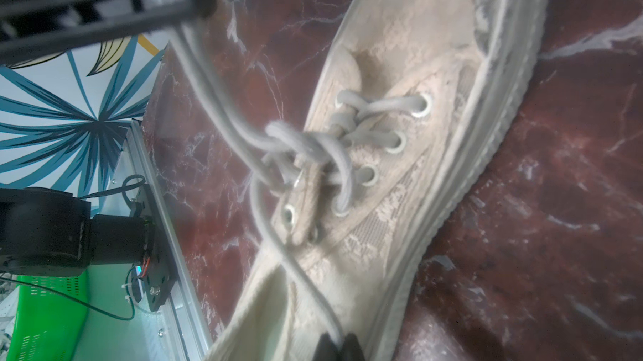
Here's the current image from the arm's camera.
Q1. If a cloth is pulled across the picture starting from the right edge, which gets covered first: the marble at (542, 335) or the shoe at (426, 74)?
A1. the marble

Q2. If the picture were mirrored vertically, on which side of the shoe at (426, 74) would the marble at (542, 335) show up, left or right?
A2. right

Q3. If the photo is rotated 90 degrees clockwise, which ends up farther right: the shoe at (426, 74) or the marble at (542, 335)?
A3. the shoe

